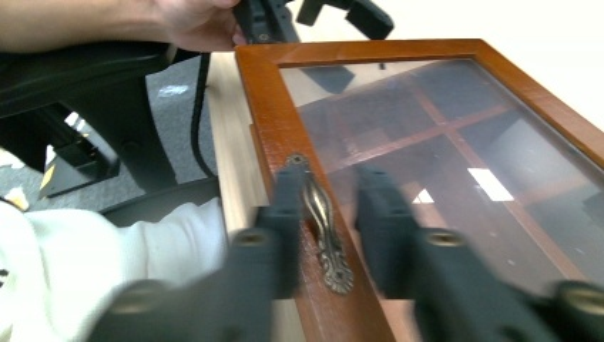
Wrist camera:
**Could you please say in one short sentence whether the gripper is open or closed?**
The gripper is open, with its two fingers apart.

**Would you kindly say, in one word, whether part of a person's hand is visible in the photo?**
Yes

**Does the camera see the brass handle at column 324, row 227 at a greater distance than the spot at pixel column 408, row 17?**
No

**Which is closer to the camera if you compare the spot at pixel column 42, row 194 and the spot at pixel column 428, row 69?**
The spot at pixel column 428, row 69

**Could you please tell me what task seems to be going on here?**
The gripper seems to be reaching for the ornate metal handle on a wooden-framed glass panel.

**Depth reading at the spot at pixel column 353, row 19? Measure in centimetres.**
26.8cm

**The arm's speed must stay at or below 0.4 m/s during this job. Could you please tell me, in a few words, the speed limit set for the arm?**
0.4 m/s

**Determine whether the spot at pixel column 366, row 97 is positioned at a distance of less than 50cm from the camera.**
Yes

